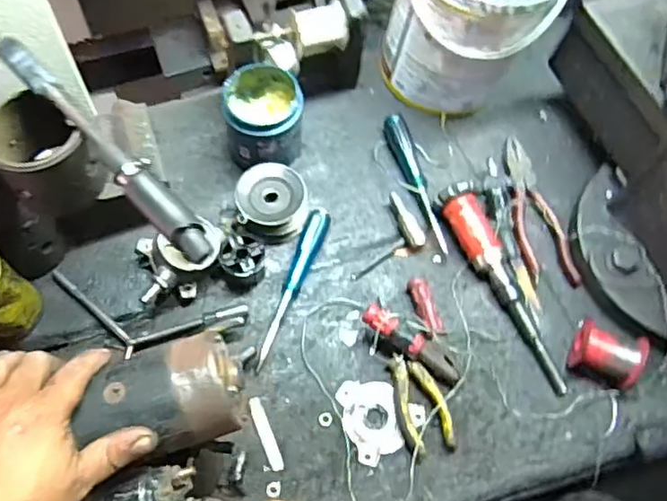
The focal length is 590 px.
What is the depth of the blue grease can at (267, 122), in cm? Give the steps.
Edges: (258, 62), (258, 164)
True size parallel to the image plane: about 12.3 cm
Size in pixels = 164 - 62 = 102 px
Distance from the camera = focal length * true size / size in pixels = 590 * 12.3 / 102 = 71.1 cm
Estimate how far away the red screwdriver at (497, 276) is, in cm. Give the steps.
Edges: (455, 192), (556, 396)
True size parallel to the image plane: about 24.5 cm
Size in pixels = sqrt((556 - 455)^2 + (396 - 192)^2) = 228 px
Distance from the camera = focal length * true size / size in pixels = 590 * 24.5 / 228 = 63.4 cm
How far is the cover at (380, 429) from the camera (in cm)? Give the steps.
Edges: (340, 419), (426, 419)
True size parallel to the image plane: about 9.0 cm
Size in pixels = 426 - 340 = 86 px
Distance from the camera = focal length * true size / size in pixels = 590 * 9.0 / 86 = 61.7 cm
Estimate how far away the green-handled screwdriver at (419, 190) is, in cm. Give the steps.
Edges: (389, 116), (446, 259)
True size parallel to the image plane: about 18.5 cm
Size in pixels = sqrt((446 - 389)^2 + (259 - 116)^2) = 154 px
Distance from the camera = focal length * true size / size in pixels = 590 * 18.5 / 154 = 70.9 cm
